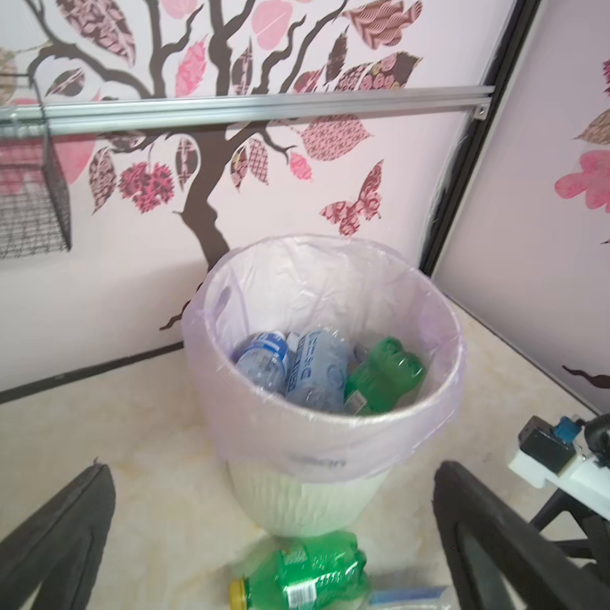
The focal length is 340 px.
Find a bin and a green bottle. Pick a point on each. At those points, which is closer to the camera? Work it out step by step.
Bin: at (310, 462), depth ≈ 30.0 cm
Green bottle: at (310, 575), depth ≈ 37.8 cm
Depths: 30.0 < 37.8
Closer to the camera: bin
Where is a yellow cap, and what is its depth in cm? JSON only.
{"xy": [239, 587], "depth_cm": 37.8}
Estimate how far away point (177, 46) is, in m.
0.459
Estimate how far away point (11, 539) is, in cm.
6.7
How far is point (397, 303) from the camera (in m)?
0.438
